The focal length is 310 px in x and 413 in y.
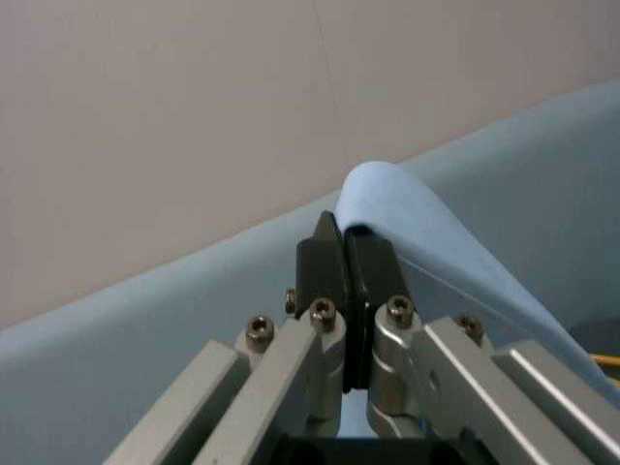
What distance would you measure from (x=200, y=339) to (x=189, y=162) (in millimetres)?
286

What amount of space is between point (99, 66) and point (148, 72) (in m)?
0.095

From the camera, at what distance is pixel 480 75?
699 mm

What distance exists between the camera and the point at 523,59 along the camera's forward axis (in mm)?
694

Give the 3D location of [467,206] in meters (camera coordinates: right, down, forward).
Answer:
(0.340, -0.045, 0.666)

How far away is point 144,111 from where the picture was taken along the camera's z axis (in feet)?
2.130

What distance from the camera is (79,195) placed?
674 millimetres

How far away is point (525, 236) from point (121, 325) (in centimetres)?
87.8

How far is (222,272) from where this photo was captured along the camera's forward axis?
0.645 metres

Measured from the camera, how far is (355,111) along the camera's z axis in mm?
702

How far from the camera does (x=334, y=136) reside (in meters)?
0.711

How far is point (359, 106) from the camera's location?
0.700m

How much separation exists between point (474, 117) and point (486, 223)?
0.622ft

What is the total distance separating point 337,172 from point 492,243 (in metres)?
0.362

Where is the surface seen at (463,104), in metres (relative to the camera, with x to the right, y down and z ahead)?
(0.356, -0.224, 0.713)

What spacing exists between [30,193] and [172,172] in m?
0.298

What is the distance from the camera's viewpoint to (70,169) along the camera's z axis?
661 millimetres

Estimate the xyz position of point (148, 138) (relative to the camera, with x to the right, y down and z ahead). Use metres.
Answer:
(-0.336, -0.154, 0.661)
